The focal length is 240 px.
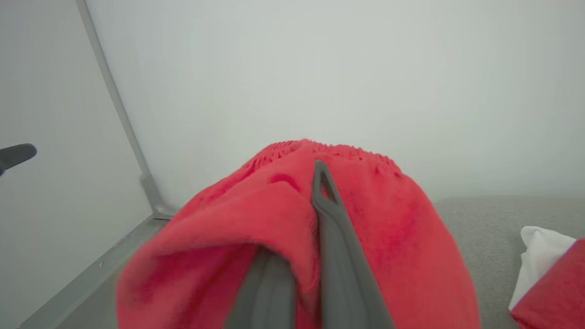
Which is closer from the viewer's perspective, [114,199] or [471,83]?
[471,83]

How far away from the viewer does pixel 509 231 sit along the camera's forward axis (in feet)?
1.108

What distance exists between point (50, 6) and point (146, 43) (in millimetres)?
279

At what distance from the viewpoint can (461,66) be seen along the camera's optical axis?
1.772 feet

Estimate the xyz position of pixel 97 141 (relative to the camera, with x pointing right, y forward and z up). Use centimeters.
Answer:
(-67.4, 81.7, 7.9)

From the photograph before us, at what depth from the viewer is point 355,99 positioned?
64.2cm

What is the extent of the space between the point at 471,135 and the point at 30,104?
119.6cm

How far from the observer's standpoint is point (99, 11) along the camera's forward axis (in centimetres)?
72.1

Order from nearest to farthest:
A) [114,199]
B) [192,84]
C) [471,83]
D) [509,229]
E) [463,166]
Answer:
1. [509,229]
2. [471,83]
3. [463,166]
4. [192,84]
5. [114,199]

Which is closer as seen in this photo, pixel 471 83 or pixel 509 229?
pixel 509 229

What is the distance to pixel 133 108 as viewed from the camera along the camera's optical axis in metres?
0.863

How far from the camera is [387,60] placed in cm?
57.8

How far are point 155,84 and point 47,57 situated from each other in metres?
0.290

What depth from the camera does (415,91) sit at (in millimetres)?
592

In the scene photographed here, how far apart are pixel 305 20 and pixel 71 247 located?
0.971m

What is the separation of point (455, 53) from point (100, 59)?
1.081m

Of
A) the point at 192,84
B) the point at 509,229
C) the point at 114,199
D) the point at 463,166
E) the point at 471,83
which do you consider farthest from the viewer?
the point at 114,199

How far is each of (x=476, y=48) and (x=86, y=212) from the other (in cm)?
120.8

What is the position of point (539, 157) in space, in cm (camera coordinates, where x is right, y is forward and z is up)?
(63.5, 58.0, 1.6)

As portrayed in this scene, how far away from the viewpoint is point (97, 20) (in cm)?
74.1

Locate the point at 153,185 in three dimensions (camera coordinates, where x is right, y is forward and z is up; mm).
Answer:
(-583, 1004, -86)

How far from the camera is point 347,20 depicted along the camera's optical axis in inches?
22.13

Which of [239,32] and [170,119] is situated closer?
[239,32]
